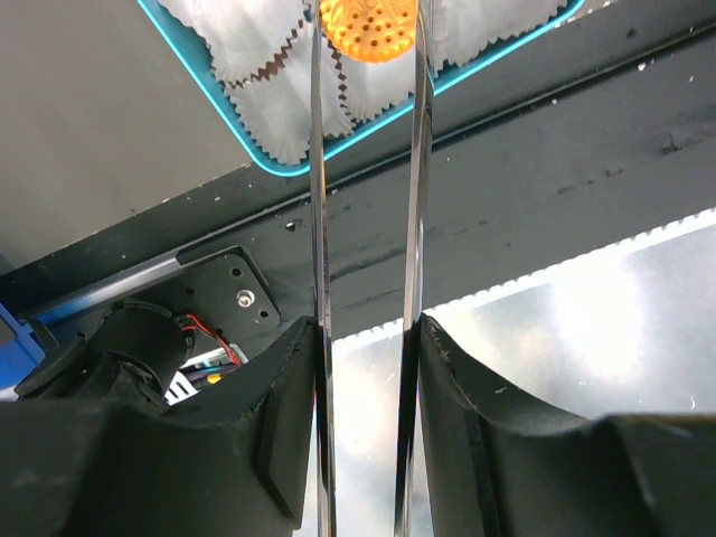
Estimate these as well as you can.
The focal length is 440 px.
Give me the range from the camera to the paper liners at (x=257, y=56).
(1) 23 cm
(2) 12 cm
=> 1
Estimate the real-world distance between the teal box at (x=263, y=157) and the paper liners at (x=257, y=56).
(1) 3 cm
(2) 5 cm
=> 2
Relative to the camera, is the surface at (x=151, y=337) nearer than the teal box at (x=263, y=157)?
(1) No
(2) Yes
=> 1
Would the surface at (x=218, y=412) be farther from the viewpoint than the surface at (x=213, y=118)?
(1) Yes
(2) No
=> 2
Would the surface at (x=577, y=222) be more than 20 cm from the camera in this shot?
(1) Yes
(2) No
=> 1
